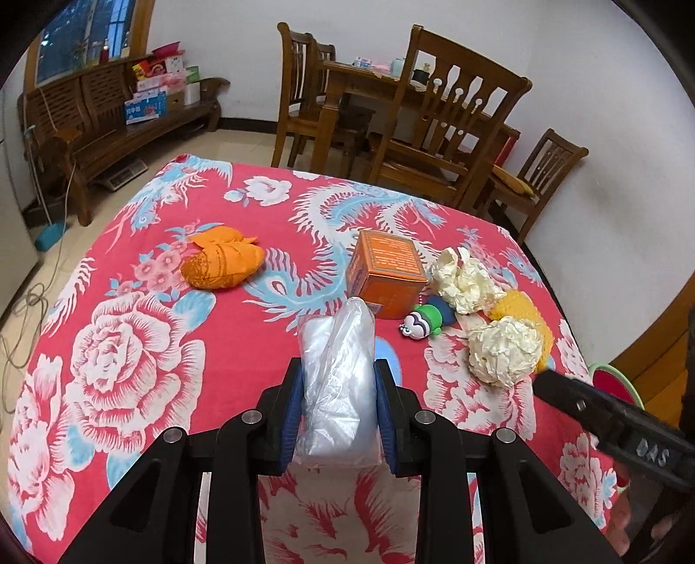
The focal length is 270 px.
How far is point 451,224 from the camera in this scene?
353 millimetres

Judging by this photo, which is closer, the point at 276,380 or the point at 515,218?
the point at 276,380

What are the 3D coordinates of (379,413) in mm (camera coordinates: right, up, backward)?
(14, -44, -94)

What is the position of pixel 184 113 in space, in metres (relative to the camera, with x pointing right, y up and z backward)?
(-1.197, 1.407, -1.423)

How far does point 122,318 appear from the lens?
0.14m

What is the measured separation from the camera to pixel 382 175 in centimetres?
90.4

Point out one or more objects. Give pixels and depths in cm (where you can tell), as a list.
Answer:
- dining table [369,83]: 75.5 cm
- paper ball [504,352]: 15.3 cm
- crumpled clear plastic bag [337,412]
- flowered red tablecloth [130,347]: 13.4 cm
- bench [109,113]

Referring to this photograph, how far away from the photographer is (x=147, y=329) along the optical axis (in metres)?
0.15

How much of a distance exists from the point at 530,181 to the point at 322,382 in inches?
73.57

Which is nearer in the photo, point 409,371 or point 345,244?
point 409,371

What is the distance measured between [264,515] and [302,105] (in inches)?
66.80

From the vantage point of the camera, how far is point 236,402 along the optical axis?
0.14 meters

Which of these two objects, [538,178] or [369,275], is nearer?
[369,275]

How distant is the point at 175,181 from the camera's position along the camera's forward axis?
10.53 inches

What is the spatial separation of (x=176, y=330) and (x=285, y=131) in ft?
4.31

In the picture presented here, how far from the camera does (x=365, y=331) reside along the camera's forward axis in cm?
11.2

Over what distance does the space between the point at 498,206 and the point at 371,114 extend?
1.22m

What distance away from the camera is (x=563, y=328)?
0.26 metres
